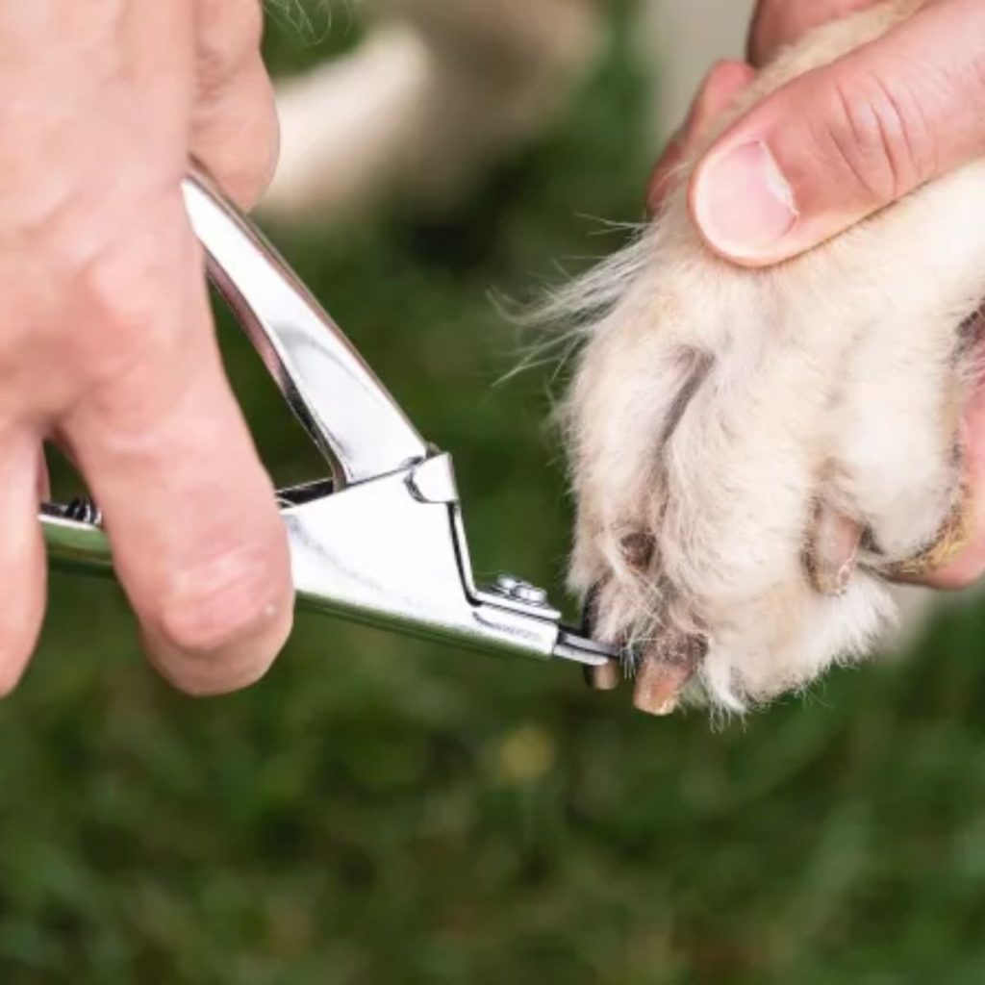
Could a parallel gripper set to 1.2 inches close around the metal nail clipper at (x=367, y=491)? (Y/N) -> N
